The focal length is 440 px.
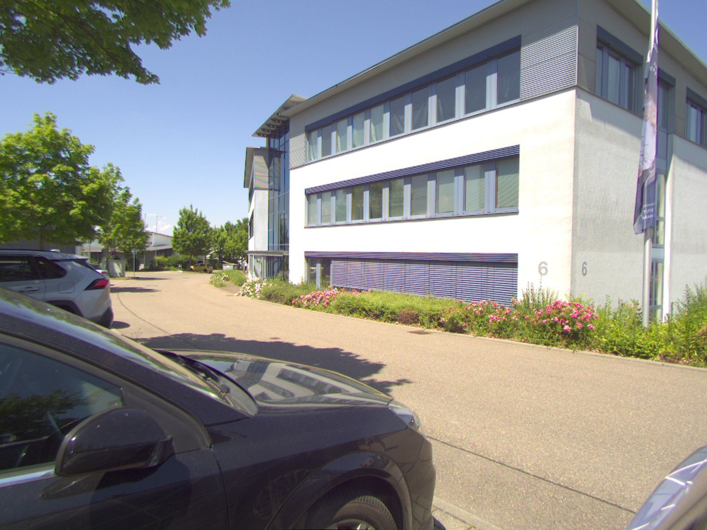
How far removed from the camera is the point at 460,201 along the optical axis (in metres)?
15.6

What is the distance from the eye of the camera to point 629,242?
1466 centimetres

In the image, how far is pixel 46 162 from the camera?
68.1ft

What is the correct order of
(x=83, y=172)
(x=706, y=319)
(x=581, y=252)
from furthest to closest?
(x=83, y=172)
(x=581, y=252)
(x=706, y=319)

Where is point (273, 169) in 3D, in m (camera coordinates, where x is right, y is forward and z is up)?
(-5.62, 30.47, 6.49)

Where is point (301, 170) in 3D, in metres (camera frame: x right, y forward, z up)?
(-2.82, 23.42, 4.90)

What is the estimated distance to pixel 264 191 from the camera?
3181 cm

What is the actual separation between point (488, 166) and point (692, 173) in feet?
31.8

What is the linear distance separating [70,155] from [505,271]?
20766mm

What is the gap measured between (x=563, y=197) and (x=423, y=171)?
5.53m

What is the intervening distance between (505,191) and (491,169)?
87cm

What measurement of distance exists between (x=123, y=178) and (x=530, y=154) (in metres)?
35.8

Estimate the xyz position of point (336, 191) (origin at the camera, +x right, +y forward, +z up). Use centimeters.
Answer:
(-82, 2125, 345)

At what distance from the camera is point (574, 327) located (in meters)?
8.82

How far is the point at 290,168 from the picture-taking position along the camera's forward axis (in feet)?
79.2

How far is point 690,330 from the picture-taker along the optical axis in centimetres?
776

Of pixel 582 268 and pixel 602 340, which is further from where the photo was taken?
pixel 582 268

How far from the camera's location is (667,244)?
17229 millimetres

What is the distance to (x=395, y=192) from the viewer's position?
18.1 meters

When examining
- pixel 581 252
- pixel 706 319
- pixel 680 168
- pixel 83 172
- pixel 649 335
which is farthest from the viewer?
pixel 83 172

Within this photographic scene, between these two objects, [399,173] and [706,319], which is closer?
[706,319]

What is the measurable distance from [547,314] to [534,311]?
20.8 inches

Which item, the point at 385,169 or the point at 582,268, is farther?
the point at 385,169
